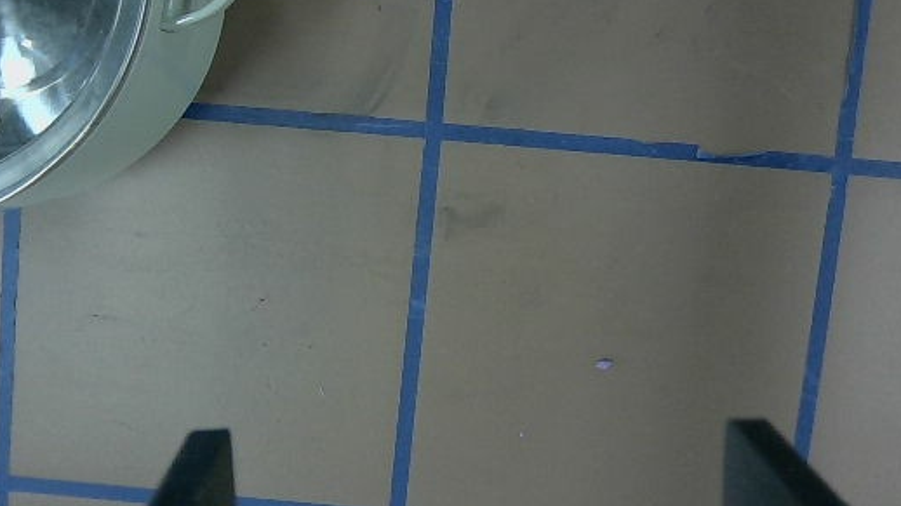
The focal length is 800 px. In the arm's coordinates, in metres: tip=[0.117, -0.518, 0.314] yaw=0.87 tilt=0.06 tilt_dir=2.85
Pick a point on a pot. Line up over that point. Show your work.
Pot: at (150, 112)
Where the gripper would land: (448, 224)
Error right in the image: about -0.143 m
Error up in the image: about 0.068 m
Image right, in the arm's axes = (cos(yaw), sin(yaw)) = (cos(0.87), sin(0.87)) = (0.645, 0.764)
Image up, in the arm's axes = (-sin(yaw), cos(yaw)) = (-0.764, 0.645)
Move = error right * image right + error up * image up = -0.143 * (0.645, 0.764) + 0.068 * (-0.764, 0.645) = (-0.144, -0.065) m
Goal = tip + move = (0.117, -0.518) + (-0.144, -0.065) = (-0.027, -0.583) m
Length of the move = sqrt((-0.144)^2 + (-0.065)^2) = 0.158 m
Lined up to begin with (within 0.02 m)? 0.158 >= 0.02, so no
